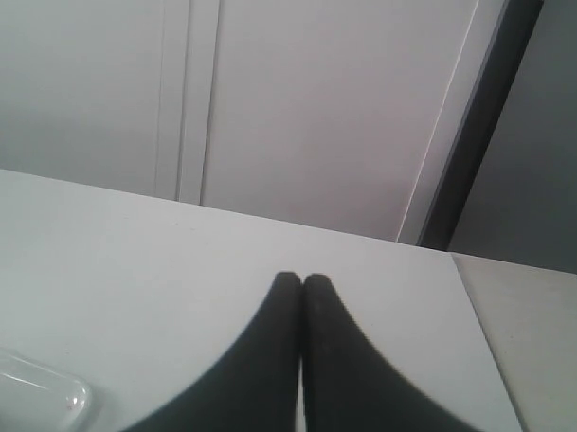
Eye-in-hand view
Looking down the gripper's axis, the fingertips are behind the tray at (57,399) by 0.234 meters.
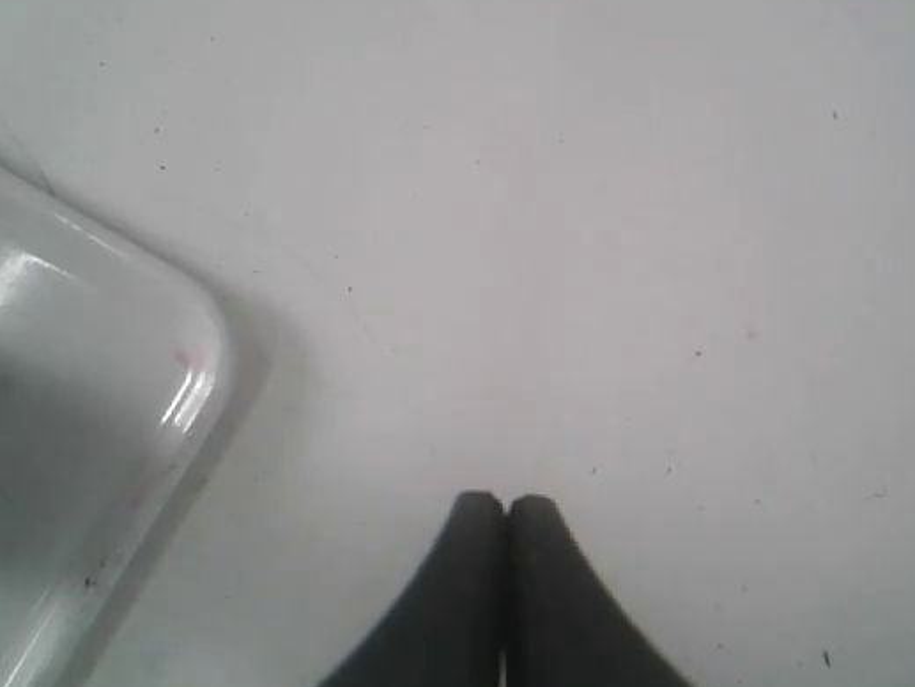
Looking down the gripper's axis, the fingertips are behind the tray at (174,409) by 0.157 meters.
